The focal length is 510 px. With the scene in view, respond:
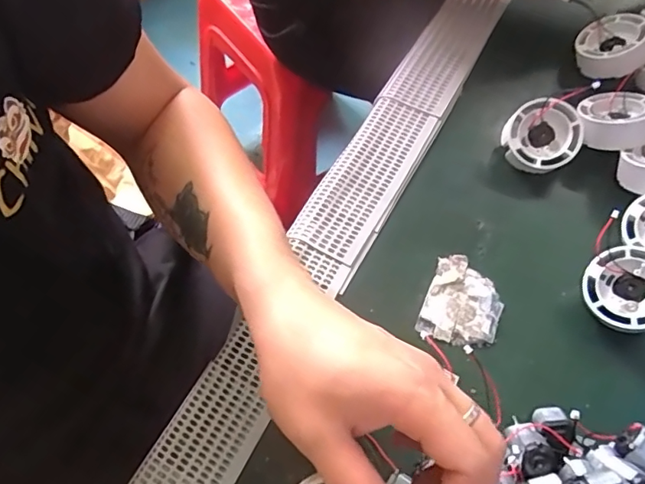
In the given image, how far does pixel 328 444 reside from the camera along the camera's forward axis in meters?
0.224

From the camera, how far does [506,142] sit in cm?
41.9

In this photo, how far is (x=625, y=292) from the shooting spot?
1.166ft

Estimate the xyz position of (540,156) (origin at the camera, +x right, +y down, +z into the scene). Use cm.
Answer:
(16.8, -6.6, 40.9)

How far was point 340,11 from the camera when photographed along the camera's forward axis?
25.93 inches

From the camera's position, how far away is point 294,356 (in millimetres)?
237

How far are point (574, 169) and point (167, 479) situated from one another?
14.88 inches

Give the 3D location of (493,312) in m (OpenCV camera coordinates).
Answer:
(0.120, 0.049, 0.370)

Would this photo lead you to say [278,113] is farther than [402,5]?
Yes

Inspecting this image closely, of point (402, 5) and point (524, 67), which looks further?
point (402, 5)

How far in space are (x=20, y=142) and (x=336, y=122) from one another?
3.803ft

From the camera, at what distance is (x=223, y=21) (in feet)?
2.912

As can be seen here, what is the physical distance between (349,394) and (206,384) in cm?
16.1

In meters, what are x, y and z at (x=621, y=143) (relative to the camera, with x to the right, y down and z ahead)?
(0.228, -0.075, 0.407)

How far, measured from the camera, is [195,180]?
34.0cm

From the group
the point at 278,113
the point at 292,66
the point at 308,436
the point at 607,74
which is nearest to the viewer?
the point at 308,436

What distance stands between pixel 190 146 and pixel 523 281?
261 millimetres

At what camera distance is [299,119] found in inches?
37.75

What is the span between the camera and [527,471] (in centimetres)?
29.3

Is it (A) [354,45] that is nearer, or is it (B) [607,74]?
(B) [607,74]

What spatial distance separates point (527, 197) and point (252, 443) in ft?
0.922

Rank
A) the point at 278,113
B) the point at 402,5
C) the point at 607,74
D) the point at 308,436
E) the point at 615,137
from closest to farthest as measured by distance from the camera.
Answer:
the point at 308,436, the point at 615,137, the point at 607,74, the point at 402,5, the point at 278,113

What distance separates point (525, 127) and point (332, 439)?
0.305 metres
